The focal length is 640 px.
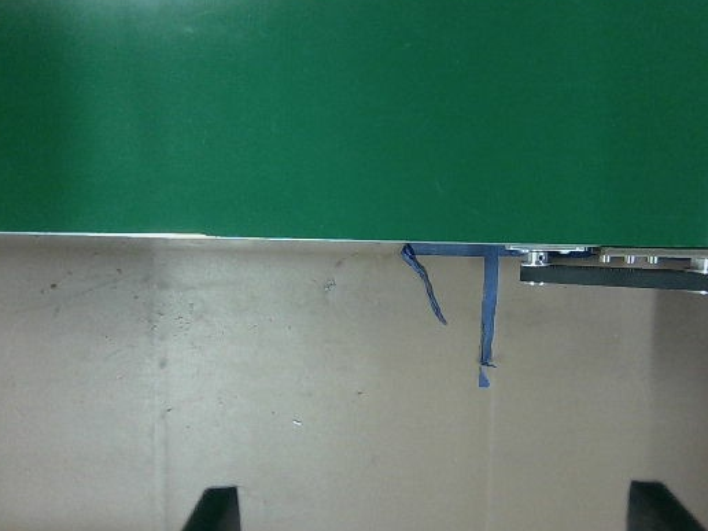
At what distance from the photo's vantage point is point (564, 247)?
380 mm

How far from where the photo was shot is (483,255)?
1.510 ft

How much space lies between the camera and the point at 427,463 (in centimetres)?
47.8

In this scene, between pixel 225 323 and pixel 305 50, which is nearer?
pixel 305 50

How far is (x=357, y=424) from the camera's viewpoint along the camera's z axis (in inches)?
18.95

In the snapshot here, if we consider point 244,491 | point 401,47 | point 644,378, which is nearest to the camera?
point 401,47

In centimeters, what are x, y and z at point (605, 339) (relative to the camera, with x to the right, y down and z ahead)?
(18.3, 5.4, 45.6)

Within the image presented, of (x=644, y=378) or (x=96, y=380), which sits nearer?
(x=644, y=378)

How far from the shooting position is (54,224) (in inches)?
16.24

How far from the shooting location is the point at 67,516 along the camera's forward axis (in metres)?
0.512

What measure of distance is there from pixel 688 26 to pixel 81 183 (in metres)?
0.379

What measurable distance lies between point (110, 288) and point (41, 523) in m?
0.199

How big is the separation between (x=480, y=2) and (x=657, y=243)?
17.8cm

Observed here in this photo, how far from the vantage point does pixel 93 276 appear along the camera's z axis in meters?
0.492

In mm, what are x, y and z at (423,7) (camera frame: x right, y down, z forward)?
(41, -154, 379)

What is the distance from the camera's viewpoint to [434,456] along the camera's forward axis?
477mm

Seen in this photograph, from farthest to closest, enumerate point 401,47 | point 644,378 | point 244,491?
point 244,491, point 644,378, point 401,47

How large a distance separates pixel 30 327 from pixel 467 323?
0.333 m

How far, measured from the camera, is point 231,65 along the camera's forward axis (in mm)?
396

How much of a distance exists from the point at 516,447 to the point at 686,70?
0.281 m

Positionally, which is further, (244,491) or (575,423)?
(244,491)

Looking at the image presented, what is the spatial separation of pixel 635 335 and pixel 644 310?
19 millimetres

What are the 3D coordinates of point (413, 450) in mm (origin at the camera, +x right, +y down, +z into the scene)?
(45, 140, 478)
